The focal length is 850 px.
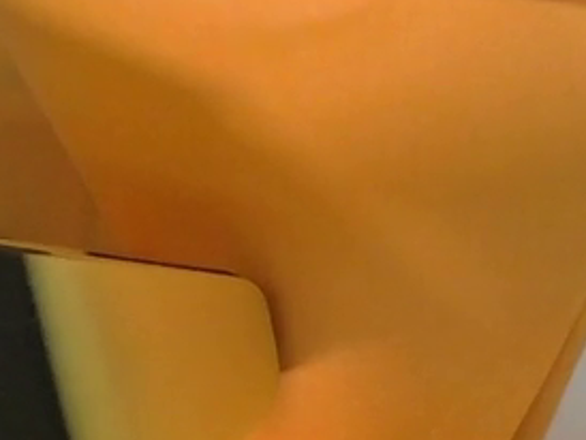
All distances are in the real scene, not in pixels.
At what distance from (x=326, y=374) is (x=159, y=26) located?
0.168 ft

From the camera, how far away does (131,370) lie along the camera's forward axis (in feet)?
0.27

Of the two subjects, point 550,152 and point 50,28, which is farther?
point 50,28

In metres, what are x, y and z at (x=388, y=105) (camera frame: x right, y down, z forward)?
(0.011, -0.013, 0.102)

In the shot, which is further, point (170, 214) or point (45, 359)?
point (170, 214)

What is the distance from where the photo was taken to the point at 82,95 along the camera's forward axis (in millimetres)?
123

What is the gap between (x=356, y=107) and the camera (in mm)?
104

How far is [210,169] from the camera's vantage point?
4.50 inches

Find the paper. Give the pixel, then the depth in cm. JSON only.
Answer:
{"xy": [420, 180], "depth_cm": 10.1}

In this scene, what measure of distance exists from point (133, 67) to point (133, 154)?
1.2 cm

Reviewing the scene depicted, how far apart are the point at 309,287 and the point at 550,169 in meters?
0.03

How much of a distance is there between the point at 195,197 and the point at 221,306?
2.2 cm

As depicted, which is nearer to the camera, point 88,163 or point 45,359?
point 45,359

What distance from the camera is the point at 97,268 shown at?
0.261ft

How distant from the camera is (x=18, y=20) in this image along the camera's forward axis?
12.8cm

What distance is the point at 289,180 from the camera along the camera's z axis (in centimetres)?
10.9

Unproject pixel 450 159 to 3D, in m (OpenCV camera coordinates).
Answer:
(0.017, -0.006, 0.099)

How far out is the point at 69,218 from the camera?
0.420ft
